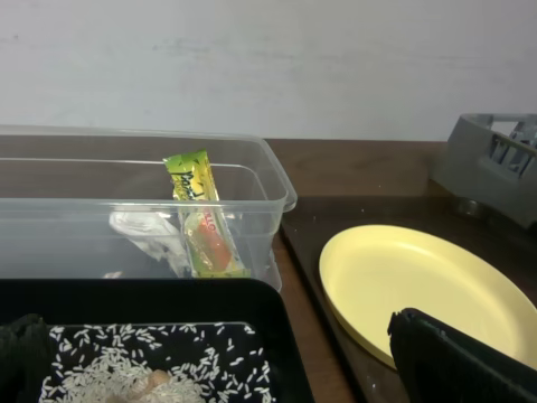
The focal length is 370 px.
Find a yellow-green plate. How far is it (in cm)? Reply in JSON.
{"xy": [392, 269], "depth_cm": 36.5}
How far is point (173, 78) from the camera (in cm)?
55.7
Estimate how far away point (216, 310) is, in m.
0.288
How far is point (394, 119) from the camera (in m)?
0.660
